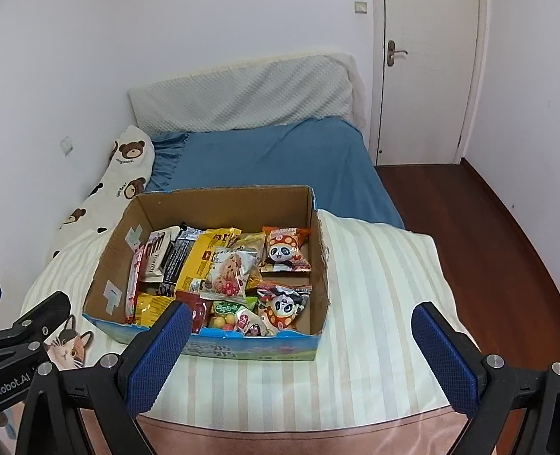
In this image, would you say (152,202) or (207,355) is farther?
(152,202)

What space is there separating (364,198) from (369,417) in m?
0.87

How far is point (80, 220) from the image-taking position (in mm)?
991

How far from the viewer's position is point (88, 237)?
0.58 metres

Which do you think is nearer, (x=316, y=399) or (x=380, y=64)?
(x=316, y=399)

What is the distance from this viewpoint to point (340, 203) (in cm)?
102.9

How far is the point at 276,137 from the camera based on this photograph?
147.2cm

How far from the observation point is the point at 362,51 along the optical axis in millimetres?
1324

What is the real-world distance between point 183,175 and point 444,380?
4.635ft

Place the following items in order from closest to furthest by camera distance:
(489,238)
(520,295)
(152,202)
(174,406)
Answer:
1. (174,406)
2. (152,202)
3. (520,295)
4. (489,238)

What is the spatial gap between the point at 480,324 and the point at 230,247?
51.21 inches

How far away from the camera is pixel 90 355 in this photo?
34.8cm

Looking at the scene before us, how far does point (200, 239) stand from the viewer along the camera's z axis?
1.478 ft

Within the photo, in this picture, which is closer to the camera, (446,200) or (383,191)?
(383,191)

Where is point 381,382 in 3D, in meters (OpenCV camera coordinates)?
(0.141, 0.224, 0.315)

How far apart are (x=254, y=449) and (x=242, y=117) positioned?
1.66 meters

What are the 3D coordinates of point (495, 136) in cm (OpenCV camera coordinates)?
(153.4, -66.2, 136.3)

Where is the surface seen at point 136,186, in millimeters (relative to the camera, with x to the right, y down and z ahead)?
(-747, -207, 1224)

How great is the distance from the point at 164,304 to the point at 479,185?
7.489 feet

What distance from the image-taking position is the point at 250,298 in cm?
37.9

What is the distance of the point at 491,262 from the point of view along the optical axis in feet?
4.03

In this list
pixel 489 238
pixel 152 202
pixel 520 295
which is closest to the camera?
pixel 152 202

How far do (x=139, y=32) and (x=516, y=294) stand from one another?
2.80 m
